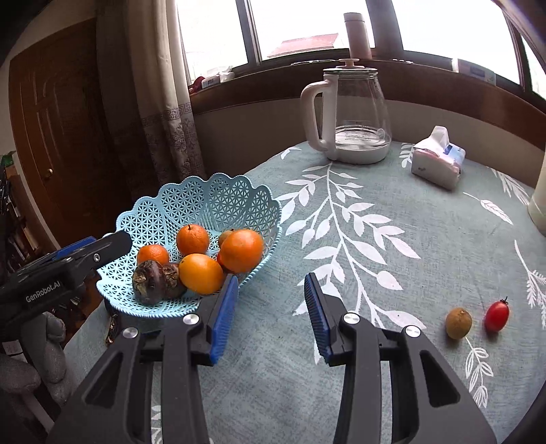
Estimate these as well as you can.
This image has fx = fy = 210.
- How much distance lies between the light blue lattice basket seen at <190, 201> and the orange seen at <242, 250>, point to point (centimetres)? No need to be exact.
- Approx. 16 cm.
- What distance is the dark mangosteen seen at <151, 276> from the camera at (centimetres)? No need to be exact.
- Approx. 16 cm.
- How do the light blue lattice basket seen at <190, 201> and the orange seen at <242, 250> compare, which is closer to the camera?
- The orange.
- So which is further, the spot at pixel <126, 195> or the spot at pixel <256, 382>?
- The spot at pixel <126, 195>.
